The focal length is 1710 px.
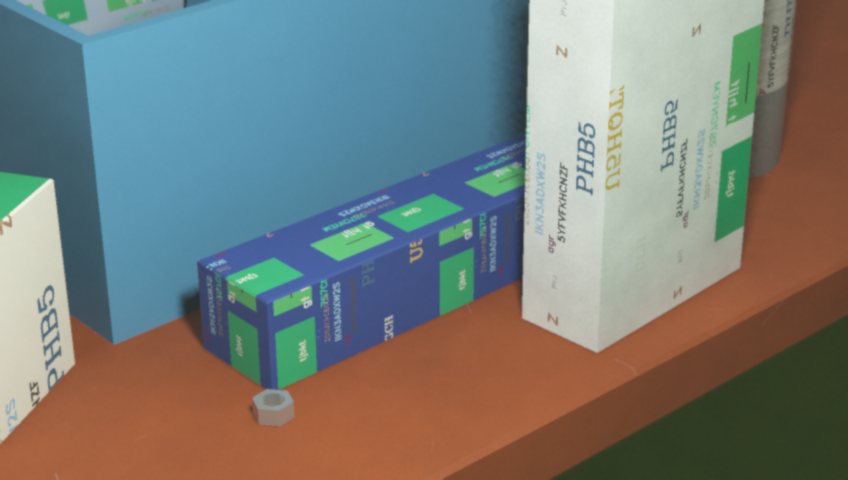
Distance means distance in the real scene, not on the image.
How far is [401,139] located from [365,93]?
0.032 m

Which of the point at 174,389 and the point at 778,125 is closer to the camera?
the point at 174,389

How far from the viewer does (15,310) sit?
58.2cm

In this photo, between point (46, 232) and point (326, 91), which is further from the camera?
point (326, 91)

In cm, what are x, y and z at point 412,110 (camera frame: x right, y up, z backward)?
(-0.5, 5.4, -70.9)

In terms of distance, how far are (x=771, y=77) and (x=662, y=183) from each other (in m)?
0.145

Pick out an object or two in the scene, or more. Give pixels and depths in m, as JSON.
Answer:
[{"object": "box", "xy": [366, 268], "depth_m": 0.623}]

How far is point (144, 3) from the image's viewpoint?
85.5cm

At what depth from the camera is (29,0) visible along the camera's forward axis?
81.6cm

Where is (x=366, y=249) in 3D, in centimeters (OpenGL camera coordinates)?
(-2.1, -0.3, -62.9)

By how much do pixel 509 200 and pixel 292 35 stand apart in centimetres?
10.5

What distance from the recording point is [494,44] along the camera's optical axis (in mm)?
728

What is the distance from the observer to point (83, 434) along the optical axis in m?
0.591

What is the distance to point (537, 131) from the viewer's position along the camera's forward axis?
2.026 feet

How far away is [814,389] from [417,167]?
0.726m

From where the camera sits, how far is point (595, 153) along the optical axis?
1.972 ft

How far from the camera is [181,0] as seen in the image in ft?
2.853

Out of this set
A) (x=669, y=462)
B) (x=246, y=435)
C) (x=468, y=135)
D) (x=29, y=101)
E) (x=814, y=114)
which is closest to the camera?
(x=246, y=435)
